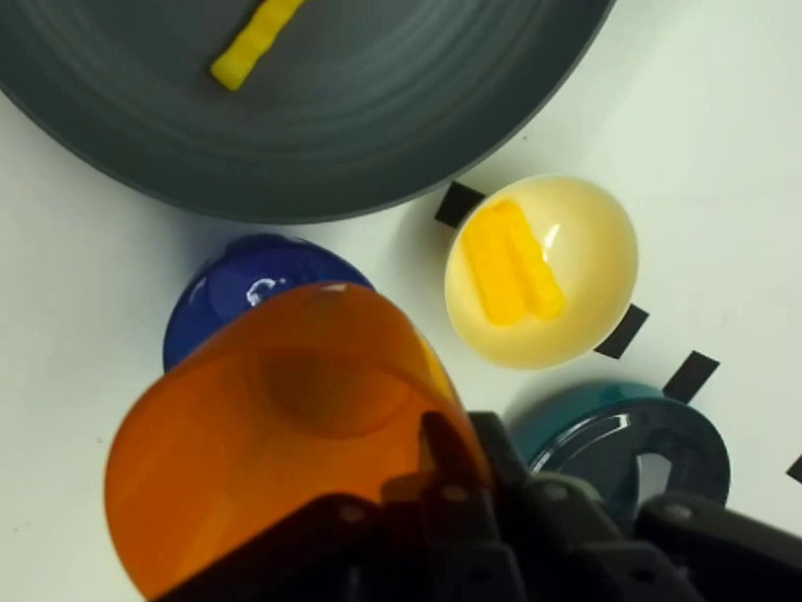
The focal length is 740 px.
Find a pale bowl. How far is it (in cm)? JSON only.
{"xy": [595, 257], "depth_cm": 31.8}
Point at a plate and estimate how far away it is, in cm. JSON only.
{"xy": [296, 167], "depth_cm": 28.9}
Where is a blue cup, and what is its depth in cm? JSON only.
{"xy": [237, 287], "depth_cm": 24.0}
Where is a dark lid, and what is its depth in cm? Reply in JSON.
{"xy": [604, 444], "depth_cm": 34.8}
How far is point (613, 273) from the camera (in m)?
0.315
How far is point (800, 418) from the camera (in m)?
0.401
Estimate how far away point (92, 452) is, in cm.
33.7
